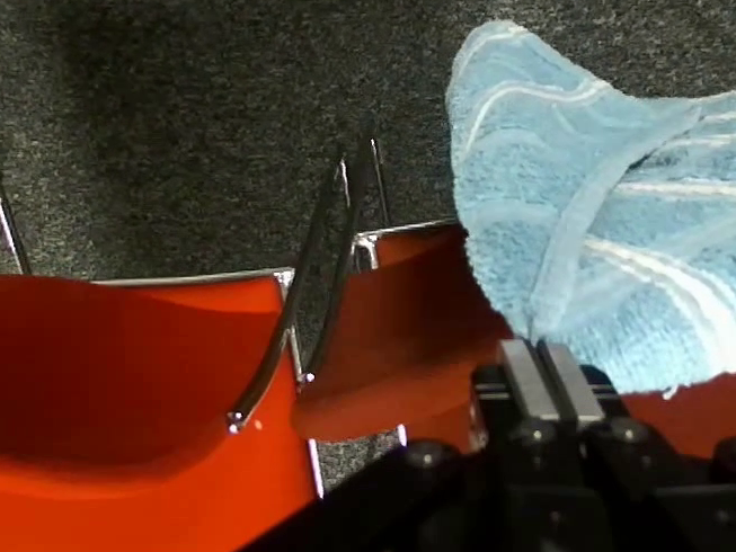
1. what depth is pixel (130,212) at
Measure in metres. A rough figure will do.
approximately 1.06 metres
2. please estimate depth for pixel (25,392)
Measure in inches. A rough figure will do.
approximately 16 inches
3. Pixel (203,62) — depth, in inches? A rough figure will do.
approximately 39 inches
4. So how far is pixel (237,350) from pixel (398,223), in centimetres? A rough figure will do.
approximately 57 centimetres
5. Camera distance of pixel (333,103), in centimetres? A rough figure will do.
approximately 99 centimetres
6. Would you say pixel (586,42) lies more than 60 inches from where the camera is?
nope
